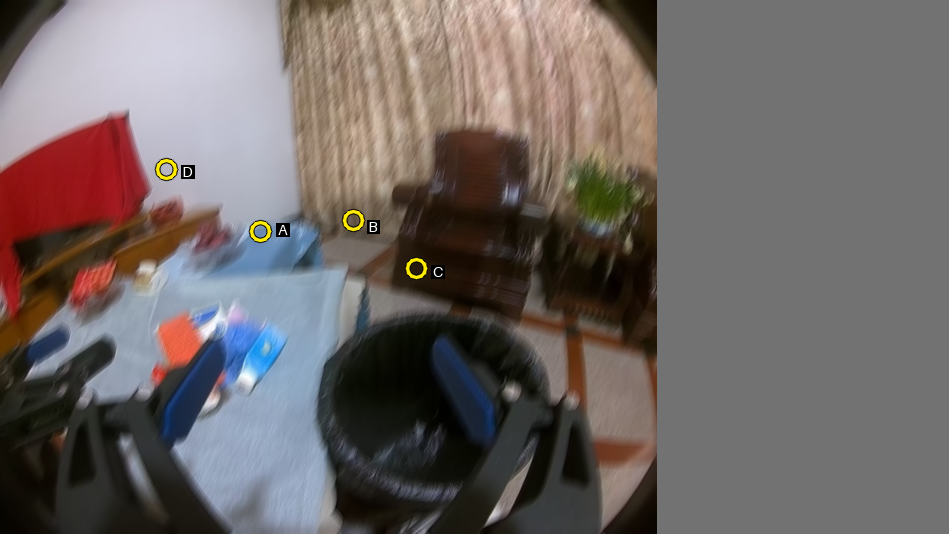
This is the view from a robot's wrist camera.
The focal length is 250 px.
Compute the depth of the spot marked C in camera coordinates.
About 133.2 centimeters.
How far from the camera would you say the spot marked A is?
It's 115.0 centimeters away.
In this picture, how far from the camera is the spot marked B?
Depth: 245.4 centimeters.
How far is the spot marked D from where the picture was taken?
The depth is 153.5 centimeters.
